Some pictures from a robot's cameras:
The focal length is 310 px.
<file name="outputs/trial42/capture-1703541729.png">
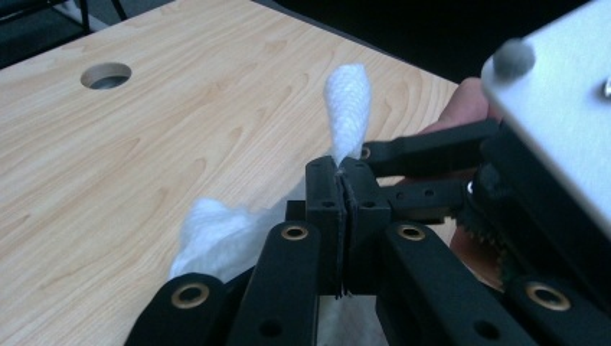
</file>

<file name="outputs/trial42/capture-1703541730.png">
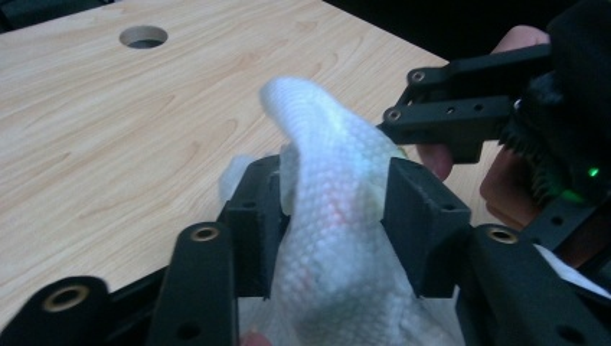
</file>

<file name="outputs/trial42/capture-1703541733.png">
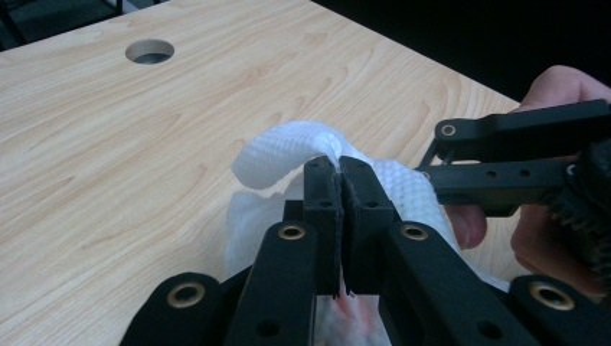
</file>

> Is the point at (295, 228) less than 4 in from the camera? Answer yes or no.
yes
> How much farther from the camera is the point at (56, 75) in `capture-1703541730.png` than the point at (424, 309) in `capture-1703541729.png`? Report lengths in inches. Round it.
9
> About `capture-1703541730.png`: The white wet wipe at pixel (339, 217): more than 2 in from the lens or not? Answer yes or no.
yes
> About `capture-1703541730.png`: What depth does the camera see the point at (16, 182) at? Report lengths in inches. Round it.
9
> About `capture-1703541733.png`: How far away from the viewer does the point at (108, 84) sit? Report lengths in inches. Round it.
12
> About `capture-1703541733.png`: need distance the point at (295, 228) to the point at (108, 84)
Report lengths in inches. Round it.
12
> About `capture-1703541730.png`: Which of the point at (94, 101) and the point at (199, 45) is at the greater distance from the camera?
point at (199, 45)
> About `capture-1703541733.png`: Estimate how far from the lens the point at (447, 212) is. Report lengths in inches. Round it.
5
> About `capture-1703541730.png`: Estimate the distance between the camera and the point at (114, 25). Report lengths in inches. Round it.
14
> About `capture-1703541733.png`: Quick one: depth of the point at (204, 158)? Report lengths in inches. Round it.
10
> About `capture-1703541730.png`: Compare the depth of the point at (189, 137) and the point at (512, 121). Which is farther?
point at (189, 137)
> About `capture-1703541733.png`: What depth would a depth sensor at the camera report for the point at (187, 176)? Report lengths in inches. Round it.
10
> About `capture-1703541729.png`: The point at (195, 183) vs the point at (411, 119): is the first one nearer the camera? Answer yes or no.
yes
